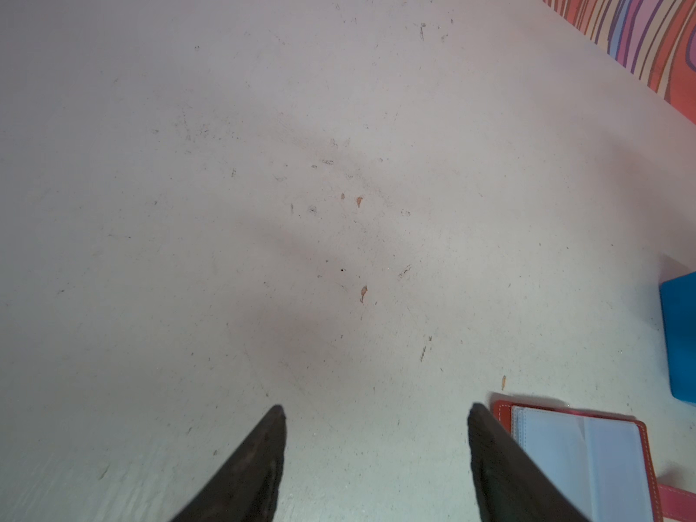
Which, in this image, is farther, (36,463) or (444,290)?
(444,290)

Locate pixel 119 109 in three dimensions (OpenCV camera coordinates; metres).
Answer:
(-0.134, -0.084, 0.188)

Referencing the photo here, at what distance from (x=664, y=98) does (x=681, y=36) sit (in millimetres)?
95

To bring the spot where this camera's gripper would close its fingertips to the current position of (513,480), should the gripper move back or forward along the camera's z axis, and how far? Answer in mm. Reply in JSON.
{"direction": "back", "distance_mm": 32}

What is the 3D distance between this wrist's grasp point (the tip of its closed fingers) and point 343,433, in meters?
0.09

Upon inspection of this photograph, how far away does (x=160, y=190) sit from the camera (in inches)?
7.15

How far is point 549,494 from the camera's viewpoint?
2.25 inches

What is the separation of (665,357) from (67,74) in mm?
516

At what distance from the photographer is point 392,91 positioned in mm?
252

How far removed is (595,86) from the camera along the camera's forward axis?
1.182ft

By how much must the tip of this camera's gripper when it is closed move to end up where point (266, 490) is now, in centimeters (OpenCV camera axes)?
(-3.1, 0.9, -1.1)

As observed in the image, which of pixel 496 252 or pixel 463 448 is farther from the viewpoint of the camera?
pixel 496 252

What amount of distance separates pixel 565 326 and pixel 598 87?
34.2 centimetres

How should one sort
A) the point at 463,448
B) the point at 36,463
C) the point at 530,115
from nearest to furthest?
the point at 36,463 < the point at 463,448 < the point at 530,115

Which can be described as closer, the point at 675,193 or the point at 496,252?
the point at 496,252

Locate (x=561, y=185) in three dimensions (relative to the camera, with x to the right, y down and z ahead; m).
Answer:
(0.225, -0.074, 0.283)

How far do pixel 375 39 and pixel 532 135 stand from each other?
0.18 m

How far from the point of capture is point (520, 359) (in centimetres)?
21.4

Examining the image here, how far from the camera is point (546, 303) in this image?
23.5 centimetres

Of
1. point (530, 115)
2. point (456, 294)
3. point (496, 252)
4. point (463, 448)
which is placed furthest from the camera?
point (530, 115)

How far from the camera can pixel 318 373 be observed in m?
0.18

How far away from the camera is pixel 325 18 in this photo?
0.833 feet

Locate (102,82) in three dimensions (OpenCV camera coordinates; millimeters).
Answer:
(-145, -100, 190)

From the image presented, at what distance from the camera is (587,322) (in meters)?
0.24

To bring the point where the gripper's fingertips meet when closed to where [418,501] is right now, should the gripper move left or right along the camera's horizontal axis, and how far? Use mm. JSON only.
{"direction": "right", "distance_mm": 33}

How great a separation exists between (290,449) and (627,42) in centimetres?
67.0

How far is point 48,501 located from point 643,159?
0.60m
